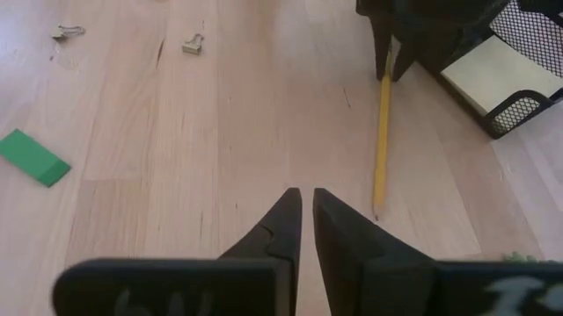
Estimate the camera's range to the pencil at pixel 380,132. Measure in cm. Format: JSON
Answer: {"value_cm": 24.3}
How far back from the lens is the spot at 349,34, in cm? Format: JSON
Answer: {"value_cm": 29.2}
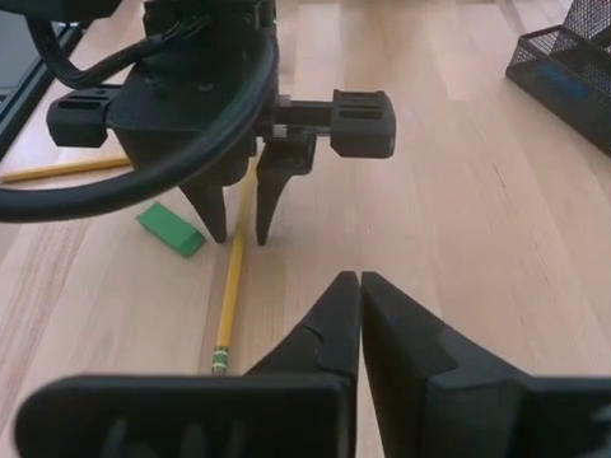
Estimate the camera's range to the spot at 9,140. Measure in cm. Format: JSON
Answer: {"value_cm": 35.6}
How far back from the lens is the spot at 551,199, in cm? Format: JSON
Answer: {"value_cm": 29.5}
